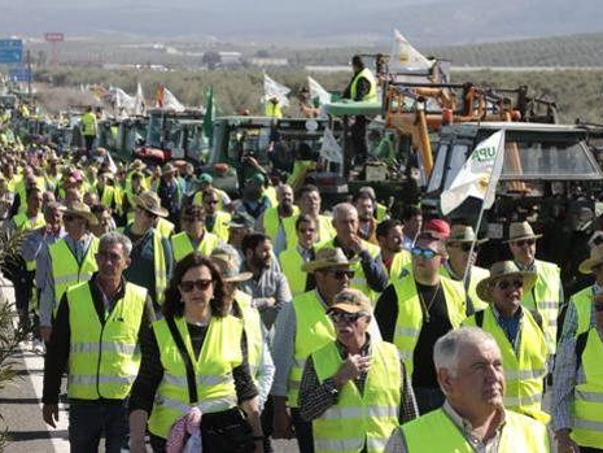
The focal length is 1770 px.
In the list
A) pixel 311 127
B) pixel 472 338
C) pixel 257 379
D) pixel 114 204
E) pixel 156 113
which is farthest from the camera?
pixel 156 113

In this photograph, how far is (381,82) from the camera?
2481cm

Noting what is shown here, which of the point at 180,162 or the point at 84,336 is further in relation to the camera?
the point at 180,162

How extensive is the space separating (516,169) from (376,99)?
848 cm

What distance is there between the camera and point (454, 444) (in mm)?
5636

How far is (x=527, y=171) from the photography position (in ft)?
55.8

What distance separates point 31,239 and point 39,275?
6.46 ft

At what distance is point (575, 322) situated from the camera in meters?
9.24

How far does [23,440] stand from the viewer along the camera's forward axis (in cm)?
1211

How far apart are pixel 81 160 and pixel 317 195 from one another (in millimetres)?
25487

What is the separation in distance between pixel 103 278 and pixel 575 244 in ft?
25.5

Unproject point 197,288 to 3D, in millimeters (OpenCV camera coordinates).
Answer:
(-469, 281, 7989)

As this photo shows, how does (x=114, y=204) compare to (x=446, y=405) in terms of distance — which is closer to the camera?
(x=446, y=405)

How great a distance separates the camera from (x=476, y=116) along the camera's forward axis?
76.3 feet

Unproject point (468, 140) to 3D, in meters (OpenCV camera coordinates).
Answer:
(1.61, -0.82, 16.97)

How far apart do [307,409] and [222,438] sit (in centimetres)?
47

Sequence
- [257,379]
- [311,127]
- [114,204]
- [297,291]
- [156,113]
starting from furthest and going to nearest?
[156,113]
[311,127]
[114,204]
[297,291]
[257,379]

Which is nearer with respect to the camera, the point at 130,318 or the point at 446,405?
the point at 446,405

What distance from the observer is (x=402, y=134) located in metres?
22.7

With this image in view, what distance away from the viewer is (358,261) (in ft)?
36.2

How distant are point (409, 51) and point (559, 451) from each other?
1949 cm

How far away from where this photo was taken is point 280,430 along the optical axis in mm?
8719

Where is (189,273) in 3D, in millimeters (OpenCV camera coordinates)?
(-507, 212, 8040)
